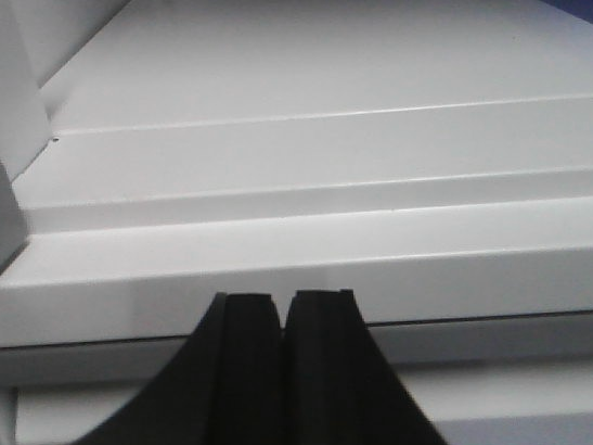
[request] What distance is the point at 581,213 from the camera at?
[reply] Around 16.6 cm
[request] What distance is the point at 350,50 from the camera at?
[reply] Around 29.1 cm
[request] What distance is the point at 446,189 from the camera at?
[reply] Around 17.1 cm
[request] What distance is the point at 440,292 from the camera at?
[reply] Around 16.0 cm
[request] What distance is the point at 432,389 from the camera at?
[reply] Around 18.9 cm
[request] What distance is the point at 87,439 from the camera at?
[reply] Around 6.7 cm
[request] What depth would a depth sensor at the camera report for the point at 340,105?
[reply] Around 22.7 cm
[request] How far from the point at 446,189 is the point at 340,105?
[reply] Around 7.4 cm
